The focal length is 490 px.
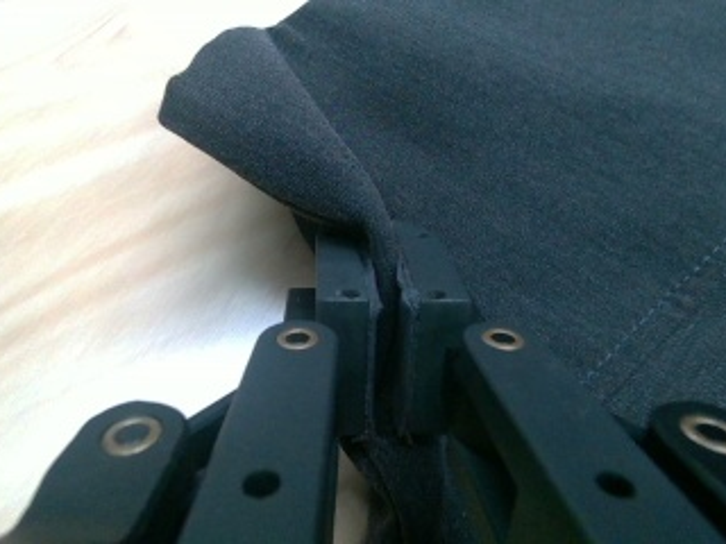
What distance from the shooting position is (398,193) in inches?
4.52

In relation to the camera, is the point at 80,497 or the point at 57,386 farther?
the point at 57,386

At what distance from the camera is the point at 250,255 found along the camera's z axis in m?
0.12

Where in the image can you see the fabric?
(314, 146)

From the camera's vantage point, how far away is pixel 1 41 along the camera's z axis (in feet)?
0.48

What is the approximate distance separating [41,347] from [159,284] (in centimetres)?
3.0

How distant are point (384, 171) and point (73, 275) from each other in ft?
0.26

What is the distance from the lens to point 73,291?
11.5cm

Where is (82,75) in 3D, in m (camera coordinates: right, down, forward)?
(-0.084, -0.059, 0.143)

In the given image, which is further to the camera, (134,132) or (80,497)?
(134,132)

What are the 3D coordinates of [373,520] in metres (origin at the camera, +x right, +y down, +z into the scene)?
(0.002, 0.043, 0.086)

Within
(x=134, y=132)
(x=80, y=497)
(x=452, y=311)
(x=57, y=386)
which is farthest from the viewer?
(x=134, y=132)

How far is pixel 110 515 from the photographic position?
0.155ft

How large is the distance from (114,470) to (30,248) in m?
0.09

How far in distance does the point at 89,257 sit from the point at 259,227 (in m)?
0.04

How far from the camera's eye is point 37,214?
12.3 cm

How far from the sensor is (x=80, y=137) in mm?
133

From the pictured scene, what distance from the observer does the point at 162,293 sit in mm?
115
